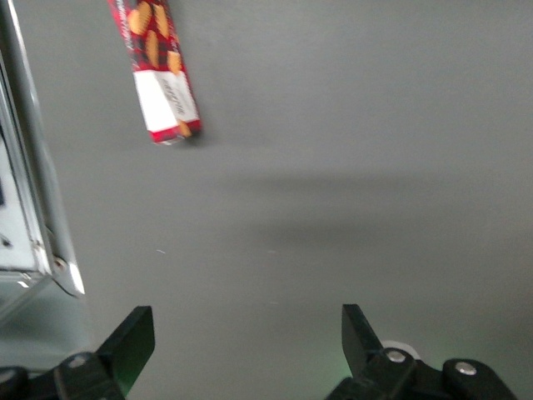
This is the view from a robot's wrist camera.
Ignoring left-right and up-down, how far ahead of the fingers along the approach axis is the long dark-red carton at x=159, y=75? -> About 30.1 cm along the axis.
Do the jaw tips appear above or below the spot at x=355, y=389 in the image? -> In the image, the jaw tips are above the spot at x=355, y=389.
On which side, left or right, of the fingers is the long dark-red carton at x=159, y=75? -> From what I can see, left.
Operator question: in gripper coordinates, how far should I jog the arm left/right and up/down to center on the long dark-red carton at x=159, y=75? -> You'd move 13.3 cm to the left and 17.8 cm up.
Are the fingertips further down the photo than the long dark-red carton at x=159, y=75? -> Yes.
